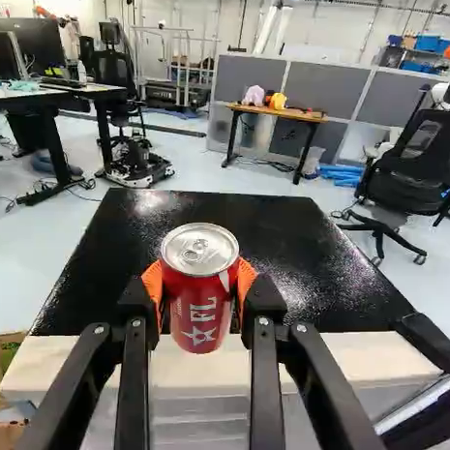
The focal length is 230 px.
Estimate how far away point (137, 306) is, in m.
0.132
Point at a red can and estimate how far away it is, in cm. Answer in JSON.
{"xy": [200, 304], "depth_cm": 16.6}
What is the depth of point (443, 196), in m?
1.511
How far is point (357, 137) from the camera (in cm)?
278.0
